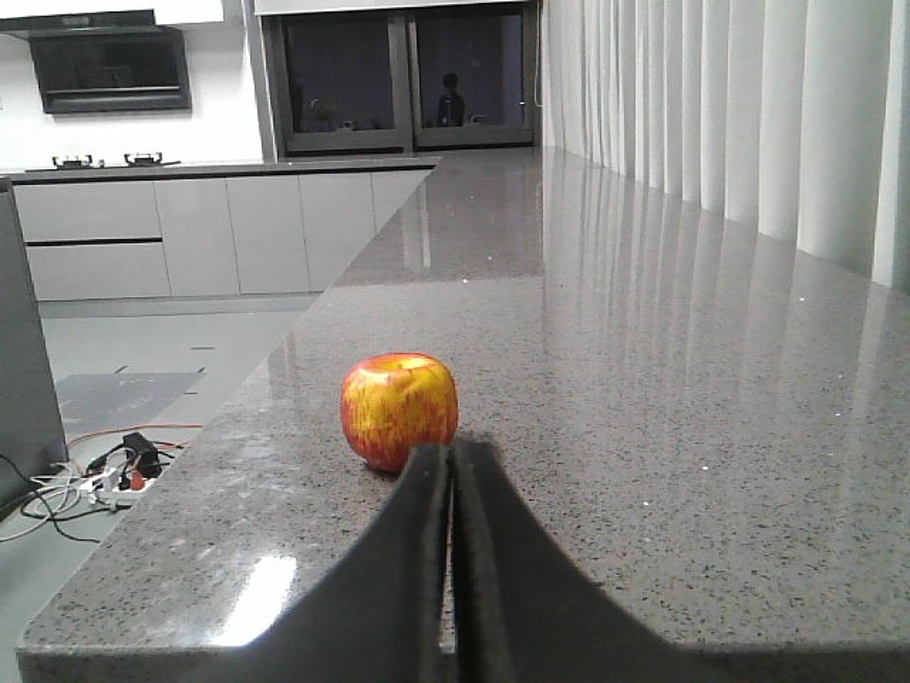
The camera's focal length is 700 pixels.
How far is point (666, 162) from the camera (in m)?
1.741
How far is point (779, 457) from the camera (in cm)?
42.9
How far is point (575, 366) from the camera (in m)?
0.597
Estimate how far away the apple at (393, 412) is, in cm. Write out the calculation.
Real span ~ 7.1 cm
Endpoints: (340, 412), (458, 412)
Span in pixels = 458 - 340 = 118 px
Distance = focal length * real span / span in pixels = 700 * 7.1 / 118 = 42.1 cm
